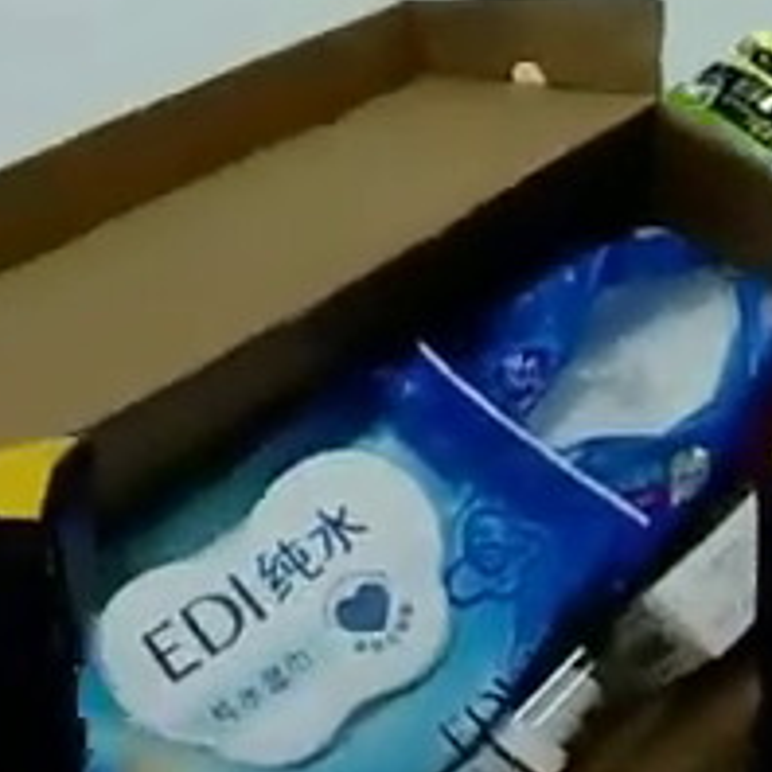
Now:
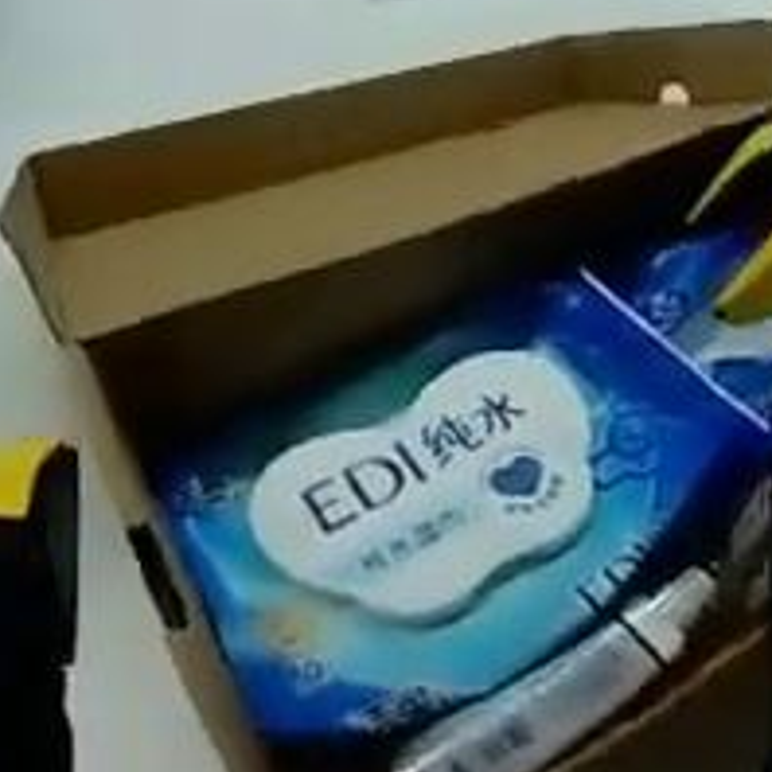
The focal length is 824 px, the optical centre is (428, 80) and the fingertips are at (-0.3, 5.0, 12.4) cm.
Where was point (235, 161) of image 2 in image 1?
[51, 209]
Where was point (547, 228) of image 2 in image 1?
[378, 298]
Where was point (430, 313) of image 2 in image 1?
[257, 415]
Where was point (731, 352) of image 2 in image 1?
[602, 426]
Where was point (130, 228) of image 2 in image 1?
out of view
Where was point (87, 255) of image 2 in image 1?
out of view
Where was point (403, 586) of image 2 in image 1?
[258, 737]
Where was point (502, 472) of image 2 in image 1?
[346, 603]
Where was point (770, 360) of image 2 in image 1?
[649, 434]
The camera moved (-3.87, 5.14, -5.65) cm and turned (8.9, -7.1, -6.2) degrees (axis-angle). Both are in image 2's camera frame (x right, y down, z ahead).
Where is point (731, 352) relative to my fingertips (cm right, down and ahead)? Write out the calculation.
In image 1: (602, 426)
Lens distortion: significant, but it mostly cancels in the depth
Corrected for the turn = (602, 426) rotated by (-8.9, 7.1, 6.2) degrees = (681, 629)
Disparity in y = 629 - 352 = 277 px
Pixels from centre = 629 - 80 = 549 px
Depth = (focal length * move down - pixels from centre * move ahead) / disparity = (824 * 5.14 - 549 * (-5.65)) / 277 = (4235.36 - (-3101.85)) / 277 = 7337.21 / 277 = 26.5 cm
Right of the camera: about 10.6 cm
Down from the camera: about 9.6 cm
From the fingertips = (right, down, depth) - fingertips = (10.6, 9.6, 26.5) - (-0.3, 5.0, 12.4) = (10.9, 4.6, 14.1) cm
Between the fingers? no
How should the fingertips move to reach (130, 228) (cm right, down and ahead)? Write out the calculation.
In image 1: out of view, so can't triangulate
Depth: about 33.6 cm
Right of the camera: about -12.9 cm
Down from the camera: about 6.4 cm
From the fingertips = (right, down, depth) - fingertips = (-12.9, 6.4, 33.6) - (-0.3, 5.0, 12.4) = (-12.6, 1.4, 21.2) cm
Between the fingers? no
